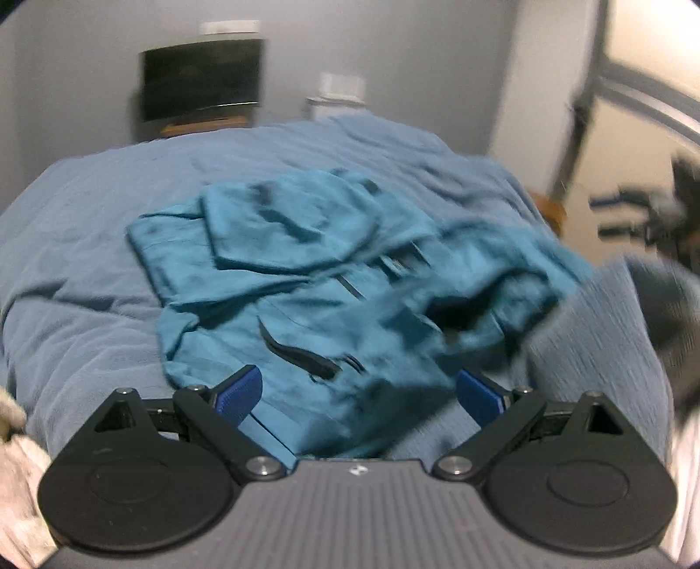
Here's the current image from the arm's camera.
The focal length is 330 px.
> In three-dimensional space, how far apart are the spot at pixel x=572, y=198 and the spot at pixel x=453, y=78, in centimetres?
Approx. 140.2 cm
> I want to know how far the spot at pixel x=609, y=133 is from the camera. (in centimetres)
Approx. 120.8 cm
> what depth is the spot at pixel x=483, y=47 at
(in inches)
Approx. 80.7 in
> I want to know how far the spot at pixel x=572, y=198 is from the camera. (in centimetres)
Approx. 157.8 cm
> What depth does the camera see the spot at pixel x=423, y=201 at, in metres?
Approx. 0.776 m
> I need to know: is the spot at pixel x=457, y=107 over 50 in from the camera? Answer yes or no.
Yes
